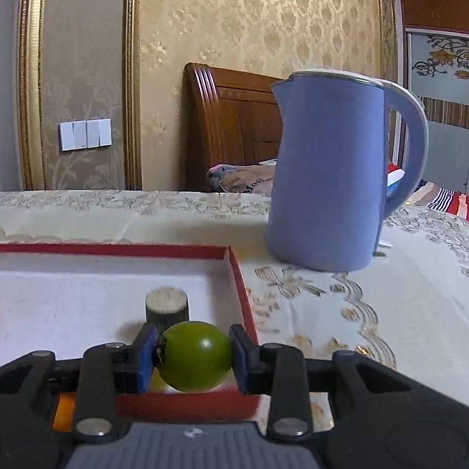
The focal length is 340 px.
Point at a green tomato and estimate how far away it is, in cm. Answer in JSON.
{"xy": [197, 352], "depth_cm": 12.0}
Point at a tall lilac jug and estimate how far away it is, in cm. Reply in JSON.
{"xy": [330, 206], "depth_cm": 35.5}
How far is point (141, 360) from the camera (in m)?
0.099
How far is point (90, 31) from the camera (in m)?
0.869
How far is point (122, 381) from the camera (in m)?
0.092
